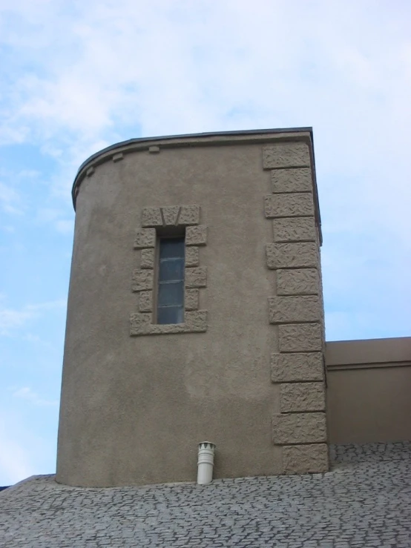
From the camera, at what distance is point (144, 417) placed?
10.2m

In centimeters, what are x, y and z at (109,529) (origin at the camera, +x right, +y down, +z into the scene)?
(-92, 245, 805)

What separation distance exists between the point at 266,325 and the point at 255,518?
310 centimetres

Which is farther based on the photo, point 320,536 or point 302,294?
point 302,294

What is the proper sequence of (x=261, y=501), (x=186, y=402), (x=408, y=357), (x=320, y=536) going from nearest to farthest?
(x=320, y=536)
(x=261, y=501)
(x=186, y=402)
(x=408, y=357)

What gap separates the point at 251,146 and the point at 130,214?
1951 mm

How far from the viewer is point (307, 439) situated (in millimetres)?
9812

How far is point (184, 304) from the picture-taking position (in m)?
10.8

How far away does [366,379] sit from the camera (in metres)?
12.4

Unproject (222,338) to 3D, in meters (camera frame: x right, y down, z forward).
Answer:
(0.22, 0.80, 10.45)

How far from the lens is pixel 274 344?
1034 centimetres

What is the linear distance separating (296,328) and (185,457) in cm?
206

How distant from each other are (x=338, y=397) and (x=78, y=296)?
4.07 m

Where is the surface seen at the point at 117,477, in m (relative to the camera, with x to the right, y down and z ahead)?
(-1.05, 2.42, 9.99)

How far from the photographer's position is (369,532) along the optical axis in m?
7.13

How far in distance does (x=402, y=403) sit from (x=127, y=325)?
4.25m

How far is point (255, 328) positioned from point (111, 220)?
2.66 metres

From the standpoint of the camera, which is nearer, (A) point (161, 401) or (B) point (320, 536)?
(B) point (320, 536)

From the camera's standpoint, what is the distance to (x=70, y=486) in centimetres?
1023

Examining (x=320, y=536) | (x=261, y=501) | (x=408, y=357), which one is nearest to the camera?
(x=320, y=536)

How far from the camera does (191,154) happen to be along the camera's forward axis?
11766mm

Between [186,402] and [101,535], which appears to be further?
[186,402]

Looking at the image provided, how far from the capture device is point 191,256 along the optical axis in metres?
11.0
